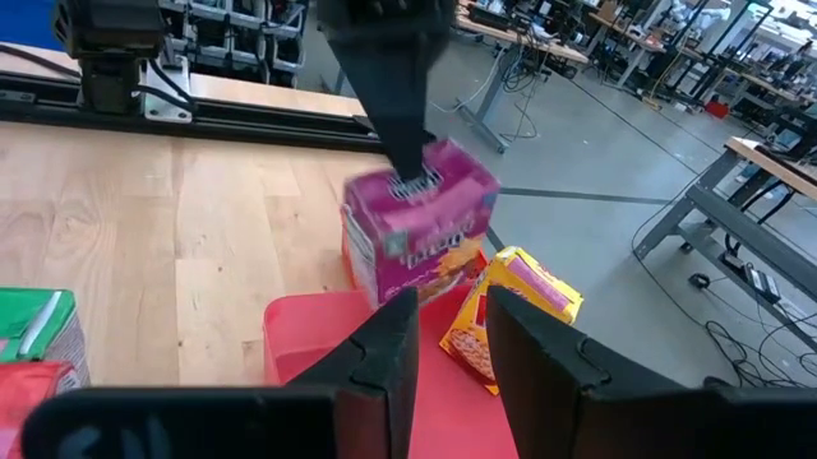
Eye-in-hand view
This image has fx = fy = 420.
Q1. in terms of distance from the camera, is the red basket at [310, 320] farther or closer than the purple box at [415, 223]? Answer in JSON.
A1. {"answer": "farther"}

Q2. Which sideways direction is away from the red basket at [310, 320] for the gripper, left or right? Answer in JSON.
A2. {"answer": "right"}

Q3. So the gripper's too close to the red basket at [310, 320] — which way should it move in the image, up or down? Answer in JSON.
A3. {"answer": "up"}

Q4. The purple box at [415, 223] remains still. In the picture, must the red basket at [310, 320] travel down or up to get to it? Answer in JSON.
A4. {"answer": "up"}

